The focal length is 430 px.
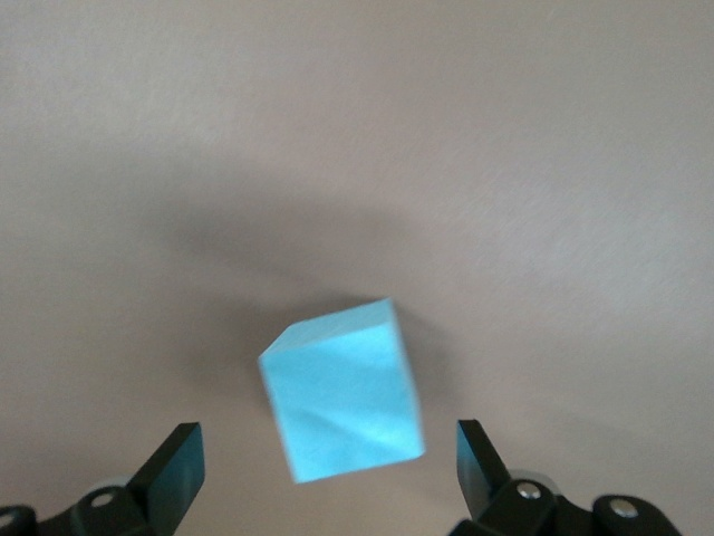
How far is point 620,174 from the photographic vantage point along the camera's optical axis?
21.5 cm

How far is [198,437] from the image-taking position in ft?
0.479

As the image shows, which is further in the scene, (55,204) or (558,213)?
(55,204)

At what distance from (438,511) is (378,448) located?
95 mm

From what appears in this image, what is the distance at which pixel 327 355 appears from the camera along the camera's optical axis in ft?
0.600

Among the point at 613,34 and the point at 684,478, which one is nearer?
the point at 613,34

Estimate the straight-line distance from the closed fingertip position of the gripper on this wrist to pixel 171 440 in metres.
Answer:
0.057

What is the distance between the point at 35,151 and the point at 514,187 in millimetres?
265

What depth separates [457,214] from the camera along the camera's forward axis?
225 mm

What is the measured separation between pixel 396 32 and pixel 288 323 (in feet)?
0.532

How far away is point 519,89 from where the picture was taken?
21.5 cm

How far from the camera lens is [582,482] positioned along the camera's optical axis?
23.6cm

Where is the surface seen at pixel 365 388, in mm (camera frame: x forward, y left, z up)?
(183, -2, -50)

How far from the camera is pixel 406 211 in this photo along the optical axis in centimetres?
22.7

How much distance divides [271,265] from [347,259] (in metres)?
0.042

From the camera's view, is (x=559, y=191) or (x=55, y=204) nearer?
(x=559, y=191)

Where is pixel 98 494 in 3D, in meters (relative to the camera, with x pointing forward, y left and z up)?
(0.104, 0.063, -0.054)

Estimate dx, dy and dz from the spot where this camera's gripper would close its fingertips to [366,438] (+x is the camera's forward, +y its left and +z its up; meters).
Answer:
(0.022, -0.014, -0.013)

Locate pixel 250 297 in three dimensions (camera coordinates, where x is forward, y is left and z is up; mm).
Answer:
(241, 61, -16)

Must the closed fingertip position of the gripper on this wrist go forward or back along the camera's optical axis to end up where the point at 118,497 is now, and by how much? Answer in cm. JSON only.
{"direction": "back", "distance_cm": 6.0}

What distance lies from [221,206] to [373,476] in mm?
175

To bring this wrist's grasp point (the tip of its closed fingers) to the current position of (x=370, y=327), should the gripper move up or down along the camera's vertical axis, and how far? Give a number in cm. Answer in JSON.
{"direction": "up", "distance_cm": 3.5}

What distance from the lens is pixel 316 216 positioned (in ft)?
0.761

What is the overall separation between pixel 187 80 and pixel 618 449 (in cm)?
30.6

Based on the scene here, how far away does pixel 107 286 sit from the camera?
24.8cm
